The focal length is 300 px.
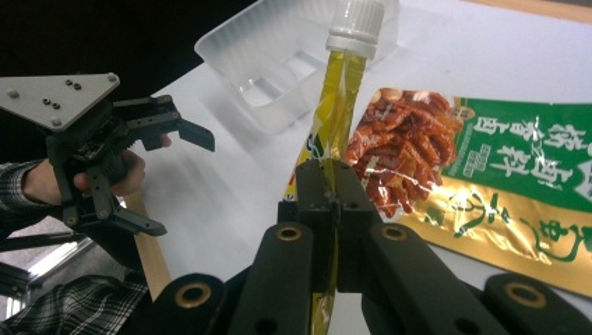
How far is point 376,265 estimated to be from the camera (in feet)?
0.22

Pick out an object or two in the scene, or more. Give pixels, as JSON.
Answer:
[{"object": "clear plastic container", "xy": [279, 63]}, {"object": "white cap", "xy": [356, 21]}]

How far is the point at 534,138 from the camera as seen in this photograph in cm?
25.2

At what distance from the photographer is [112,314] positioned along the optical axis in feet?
1.11

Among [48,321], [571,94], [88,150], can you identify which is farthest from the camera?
[48,321]

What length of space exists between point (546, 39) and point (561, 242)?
246 mm

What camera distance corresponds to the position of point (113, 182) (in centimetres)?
29.4

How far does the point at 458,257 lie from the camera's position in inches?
8.87

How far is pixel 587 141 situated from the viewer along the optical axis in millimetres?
236

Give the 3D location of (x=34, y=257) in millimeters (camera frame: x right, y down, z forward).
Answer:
(-1134, 394, 1309)

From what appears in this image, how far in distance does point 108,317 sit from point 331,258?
0.37m

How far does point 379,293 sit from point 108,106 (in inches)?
11.09

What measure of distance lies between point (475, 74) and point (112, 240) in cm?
45.0

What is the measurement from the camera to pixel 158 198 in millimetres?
365

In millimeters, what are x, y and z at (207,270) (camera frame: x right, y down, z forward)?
(-83, 98, 287)

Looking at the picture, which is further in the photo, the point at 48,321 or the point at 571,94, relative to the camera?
the point at 48,321

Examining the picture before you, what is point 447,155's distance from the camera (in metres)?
0.27

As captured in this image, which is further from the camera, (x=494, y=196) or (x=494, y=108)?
(x=494, y=108)
